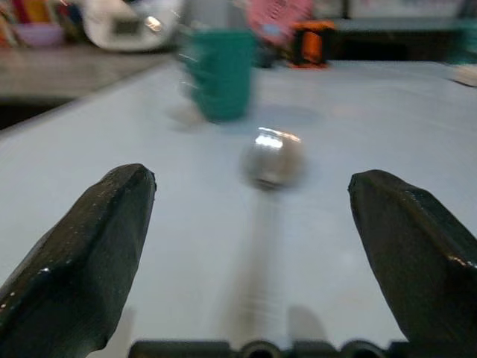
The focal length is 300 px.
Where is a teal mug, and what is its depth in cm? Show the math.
Pixel: (212, 92)
Edges: (189, 74), (251, 77)
Size in the image = sqrt((251 - 189)^2 + (77 - 74)^2) = 62 px
Physical size: about 6.6 cm
Depth = focal length * physical size / size in the image = 300 * 6.6 / 62 = 31.9 cm
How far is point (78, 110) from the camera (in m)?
0.399
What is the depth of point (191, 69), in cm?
31.7
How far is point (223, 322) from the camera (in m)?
0.130
